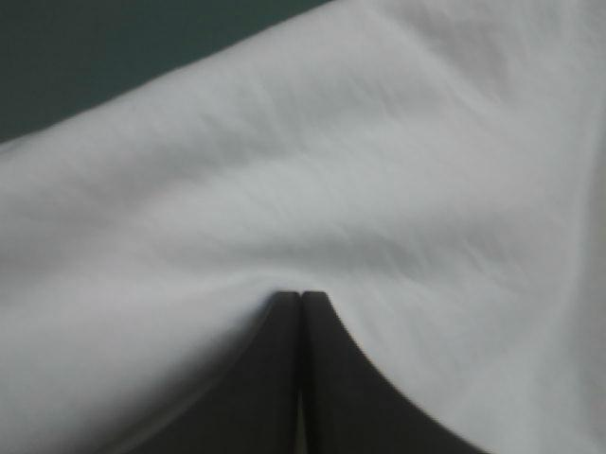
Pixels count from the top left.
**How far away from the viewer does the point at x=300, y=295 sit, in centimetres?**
Around 11.5cm.

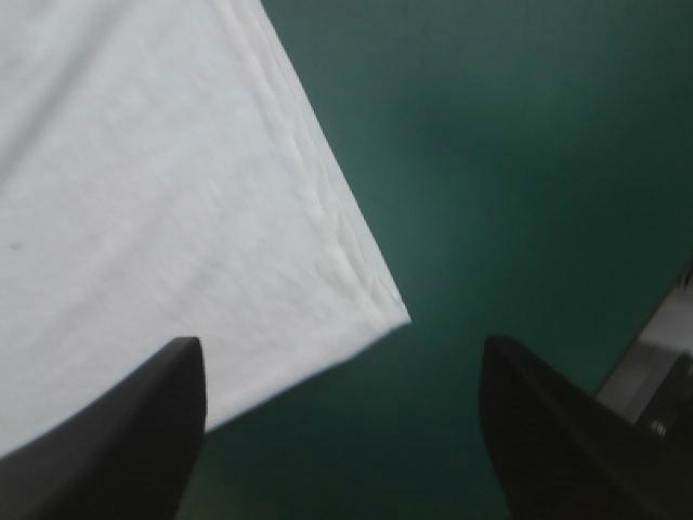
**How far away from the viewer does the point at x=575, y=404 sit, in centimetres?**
Around 8.7cm.

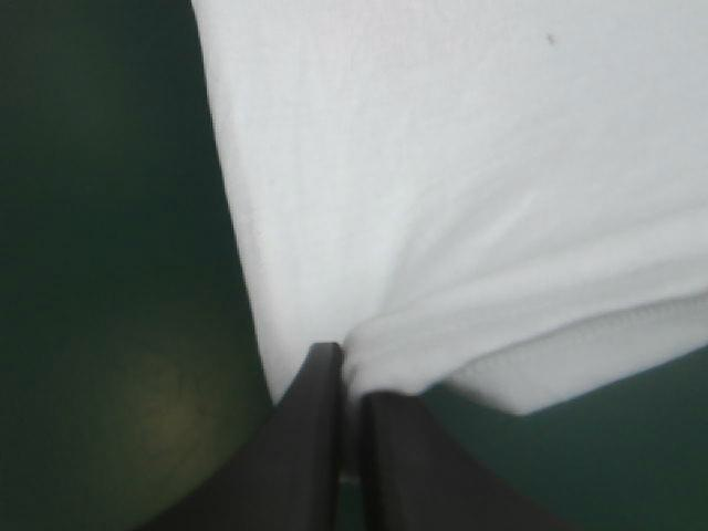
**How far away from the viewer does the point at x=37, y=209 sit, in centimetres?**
Around 25.4cm.

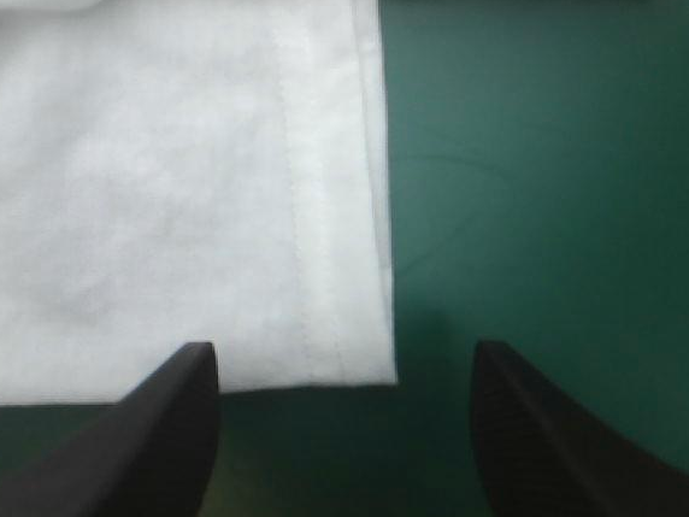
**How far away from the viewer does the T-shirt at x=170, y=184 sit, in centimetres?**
Around 13.2cm.

